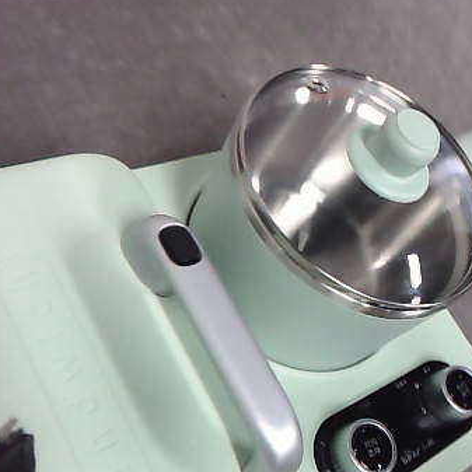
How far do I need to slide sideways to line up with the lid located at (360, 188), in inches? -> right by 1.9 inches
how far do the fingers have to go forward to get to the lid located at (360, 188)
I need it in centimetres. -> about 21.9 centimetres
